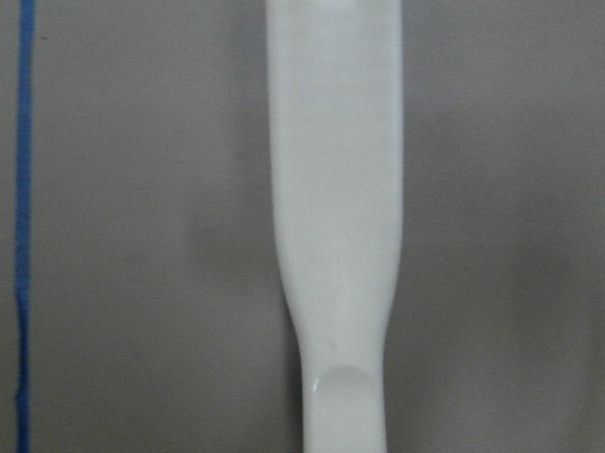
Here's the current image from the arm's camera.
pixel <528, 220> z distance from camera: 25.4 cm
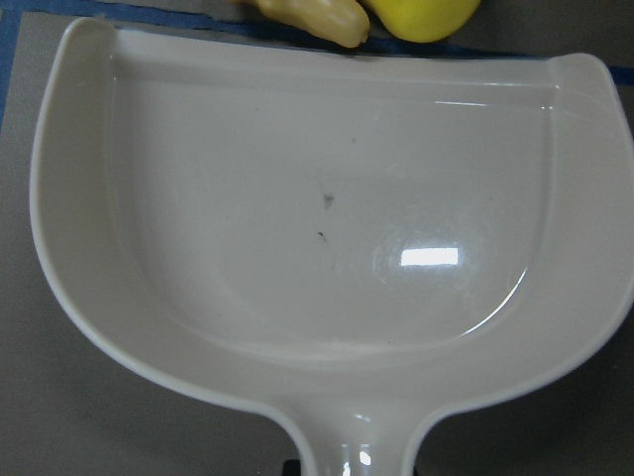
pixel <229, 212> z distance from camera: 21.8 cm
